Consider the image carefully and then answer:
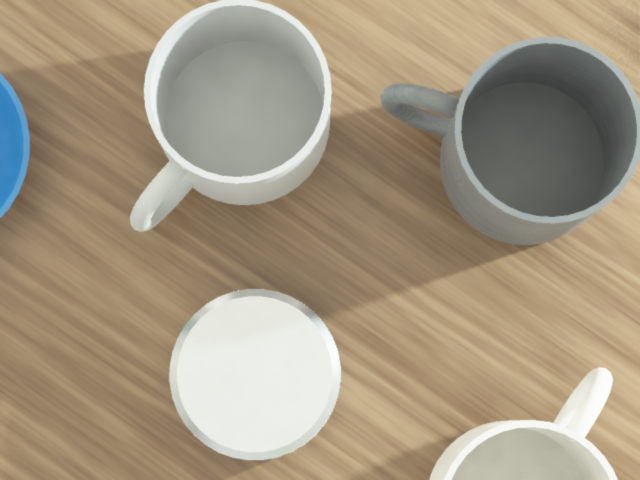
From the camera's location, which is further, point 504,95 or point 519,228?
point 504,95

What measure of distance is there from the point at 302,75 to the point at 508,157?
0.379 ft

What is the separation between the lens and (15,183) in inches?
33.72

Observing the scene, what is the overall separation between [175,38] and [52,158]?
0.360 ft

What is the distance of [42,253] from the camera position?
887mm

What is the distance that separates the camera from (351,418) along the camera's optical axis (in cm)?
87.8

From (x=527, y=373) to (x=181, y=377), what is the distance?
0.179 metres

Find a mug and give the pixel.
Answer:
[234, 107]

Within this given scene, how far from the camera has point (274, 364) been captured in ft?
2.775

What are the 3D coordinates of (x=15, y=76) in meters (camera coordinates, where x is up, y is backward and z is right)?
(0.086, -0.897, -0.160)

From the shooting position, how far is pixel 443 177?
0.882 m

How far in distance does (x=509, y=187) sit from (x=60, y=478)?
10.84 inches

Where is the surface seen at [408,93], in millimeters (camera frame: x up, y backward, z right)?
(70, -813, 42)

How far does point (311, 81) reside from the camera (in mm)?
893

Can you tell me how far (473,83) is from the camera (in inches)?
31.42

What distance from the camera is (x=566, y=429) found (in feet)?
2.590

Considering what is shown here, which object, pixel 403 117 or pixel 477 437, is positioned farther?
pixel 403 117

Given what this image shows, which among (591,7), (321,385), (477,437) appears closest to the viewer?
(477,437)
